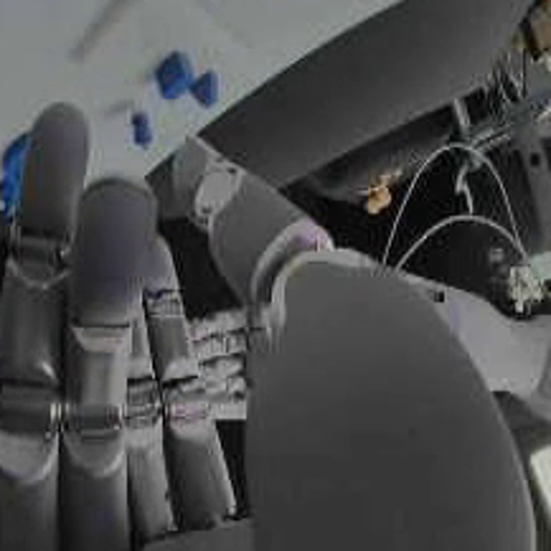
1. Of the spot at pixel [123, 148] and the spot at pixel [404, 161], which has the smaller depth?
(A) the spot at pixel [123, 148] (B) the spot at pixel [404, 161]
(A)
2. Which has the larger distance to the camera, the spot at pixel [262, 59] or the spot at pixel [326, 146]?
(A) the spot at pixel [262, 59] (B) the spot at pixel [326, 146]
(B)
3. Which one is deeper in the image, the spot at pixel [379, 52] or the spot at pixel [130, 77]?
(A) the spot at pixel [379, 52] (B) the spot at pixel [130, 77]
(A)
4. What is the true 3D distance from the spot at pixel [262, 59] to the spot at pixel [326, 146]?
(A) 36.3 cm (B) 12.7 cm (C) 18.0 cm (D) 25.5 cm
(A)
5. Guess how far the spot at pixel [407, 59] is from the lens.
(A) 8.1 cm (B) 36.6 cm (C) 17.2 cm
(B)
